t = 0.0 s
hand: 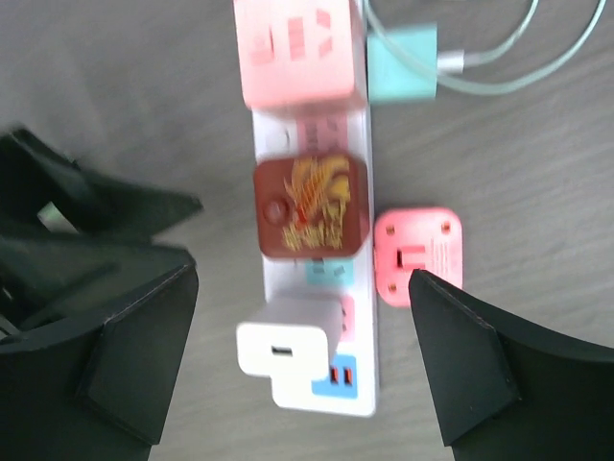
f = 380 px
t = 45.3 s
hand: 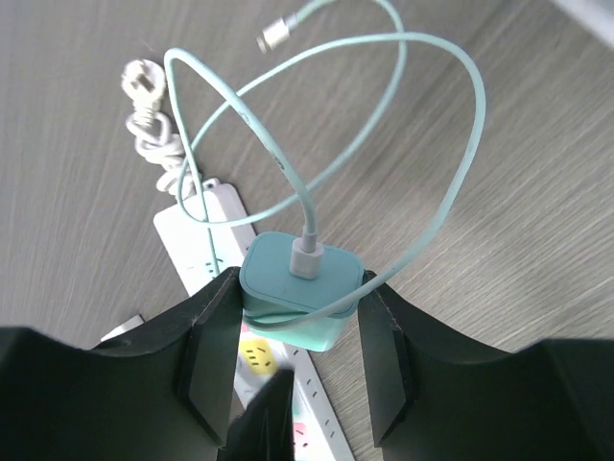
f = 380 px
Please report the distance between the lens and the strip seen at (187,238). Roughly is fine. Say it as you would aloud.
three hundred twelve millimetres
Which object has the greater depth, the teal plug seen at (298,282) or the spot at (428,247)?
the spot at (428,247)
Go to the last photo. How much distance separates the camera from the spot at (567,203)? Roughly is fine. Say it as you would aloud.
two hundred five millimetres
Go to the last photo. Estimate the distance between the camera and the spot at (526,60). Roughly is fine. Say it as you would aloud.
one hundred ninety-three millimetres
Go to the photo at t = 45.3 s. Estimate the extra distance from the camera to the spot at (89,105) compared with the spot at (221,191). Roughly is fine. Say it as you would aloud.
sixty-six millimetres
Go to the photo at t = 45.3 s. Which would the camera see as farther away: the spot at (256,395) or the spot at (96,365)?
the spot at (256,395)
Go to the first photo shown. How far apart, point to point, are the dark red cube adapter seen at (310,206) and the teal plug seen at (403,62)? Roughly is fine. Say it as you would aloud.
one hundred thirteen millimetres
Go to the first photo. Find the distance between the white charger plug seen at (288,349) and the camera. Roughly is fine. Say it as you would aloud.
two hundred thirteen millimetres
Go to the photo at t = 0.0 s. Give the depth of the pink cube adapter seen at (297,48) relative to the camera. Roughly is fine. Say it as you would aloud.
one hundred eighty-five millimetres
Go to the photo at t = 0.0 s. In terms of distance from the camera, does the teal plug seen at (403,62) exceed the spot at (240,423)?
nope
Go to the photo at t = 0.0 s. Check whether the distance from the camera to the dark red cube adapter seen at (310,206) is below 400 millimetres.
yep
